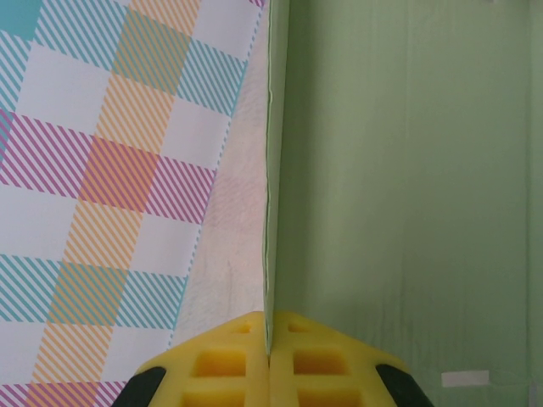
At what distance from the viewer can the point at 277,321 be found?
83 millimetres

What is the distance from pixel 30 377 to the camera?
45.0 centimetres

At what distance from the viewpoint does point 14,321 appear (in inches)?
17.01

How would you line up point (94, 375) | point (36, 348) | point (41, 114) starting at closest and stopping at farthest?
point (41, 114) → point (36, 348) → point (94, 375)

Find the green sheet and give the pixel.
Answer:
(407,170)

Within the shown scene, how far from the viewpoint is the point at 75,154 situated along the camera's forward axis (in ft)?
1.424

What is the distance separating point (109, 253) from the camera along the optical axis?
18.53 inches

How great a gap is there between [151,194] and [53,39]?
0.225 metres

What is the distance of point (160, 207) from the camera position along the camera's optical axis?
49.2 cm

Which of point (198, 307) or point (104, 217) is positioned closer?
point (198, 307)

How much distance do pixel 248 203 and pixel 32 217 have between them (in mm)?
285

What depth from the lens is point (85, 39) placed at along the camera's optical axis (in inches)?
16.54

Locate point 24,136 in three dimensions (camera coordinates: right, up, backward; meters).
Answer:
(-0.300, 0.084, -0.407)

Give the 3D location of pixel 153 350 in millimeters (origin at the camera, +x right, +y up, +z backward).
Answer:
(-177, -230, -521)

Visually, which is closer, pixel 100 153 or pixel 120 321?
pixel 100 153

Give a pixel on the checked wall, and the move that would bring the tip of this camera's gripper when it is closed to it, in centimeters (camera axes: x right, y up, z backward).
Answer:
[111,170], offset (-21.4, 8.3, -36.3)

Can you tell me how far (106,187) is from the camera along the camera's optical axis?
1.498ft

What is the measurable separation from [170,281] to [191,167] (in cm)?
17.9
